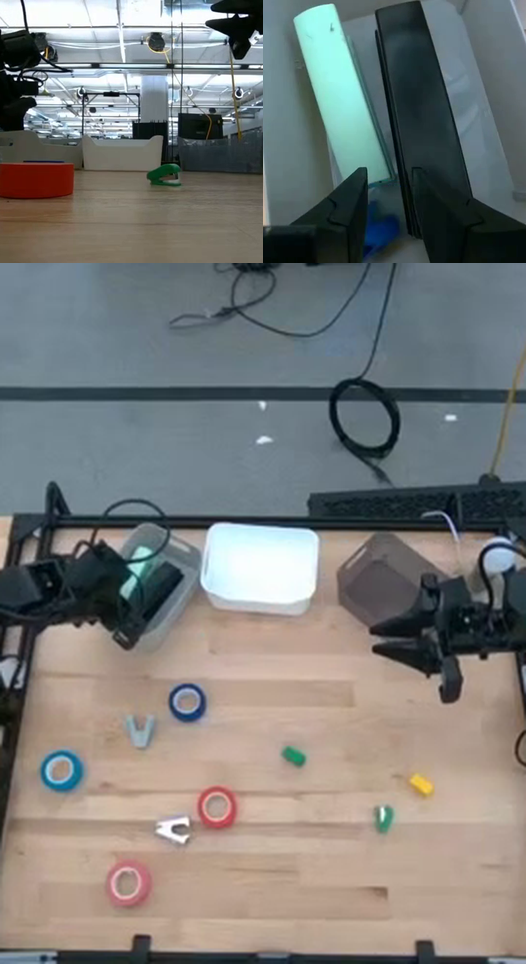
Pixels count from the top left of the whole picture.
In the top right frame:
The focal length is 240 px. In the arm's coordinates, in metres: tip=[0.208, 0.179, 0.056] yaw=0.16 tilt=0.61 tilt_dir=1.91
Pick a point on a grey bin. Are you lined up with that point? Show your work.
Grey bin: pixel (276, 109)
Where the gripper would land if it went straight down: (389, 177)
Error right in the picture ≈ -0.056 m
Error up in the picture ≈ 0.033 m
Picture right, in the arm's axes = (cos(yaw), sin(yaw)) = (cos(0.16), sin(0.16)) = (0.987, 0.159)
Picture up, in the arm's axes = (-sin(yaw), cos(yaw)) = (-0.159, 0.987)
Move = error right · picture right + error up · picture up = -0.056 · (0.987, 0.159) + 0.033 · (-0.159, 0.987) = (-0.061, 0.024) m
Target = tip + move = (0.208, 0.179) + (-0.061, 0.024) = (0.147, 0.203) m
Length of the move = √((-0.061)² + 0.024²) = 0.066 m
Lined up (within 0.02 m)? 0.066 ≥ 0.02, so no
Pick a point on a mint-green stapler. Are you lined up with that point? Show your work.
Mint-green stapler: pixel (340, 103)
Where the gripper would land if it went straight down: (389, 177)
Error right in the picture ≈ -0.027 m
Error up in the picture ≈ 0.042 m
Picture right, in the arm's axes = (cos(yaw), sin(yaw)) = (cos(0.16), sin(0.16)) = (0.987, 0.159)
Picture up, in the arm's axes = (-sin(yaw), cos(yaw)) = (-0.159, 0.987)
Move = error right · picture right + error up · picture up = -0.027 · (0.987, 0.159) + 0.042 · (-0.159, 0.987) = (-0.033, 0.037) m
Target = tip + move = (0.208, 0.179) + (-0.033, 0.037) = (0.175, 0.216) m
Length of the move = √((-0.033)² + 0.037²) = 0.050 m
Lined up (within 0.02 m)? 0.050 ≥ 0.02, so no
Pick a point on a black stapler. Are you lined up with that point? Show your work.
Black stapler: pixel (423, 109)
Where the gripper would land if it went straight down: (389, 177)
Error right in the picture ≈ 0.019 m
Error up in the picture ≈ 0.034 m
Picture right, in the arm's axes = (cos(yaw), sin(yaw)) = (cos(0.16), sin(0.16)) = (0.987, 0.159)
Picture up, in the arm's axes = (-sin(yaw), cos(yaw)) = (-0.159, 0.987)
Move = error right · picture right + error up · picture up = 0.019 · (0.987, 0.159) + 0.034 · (-0.159, 0.987) = (0.013, 0.037) m
Target = tip + move = (0.208, 0.179) + (0.013, 0.037) = (0.221, 0.216) m
Length of the move = √(0.013² + 0.037²) = 0.039 m
Lined up (within 0.02 m)? 0.039 ≥ 0.02, so no
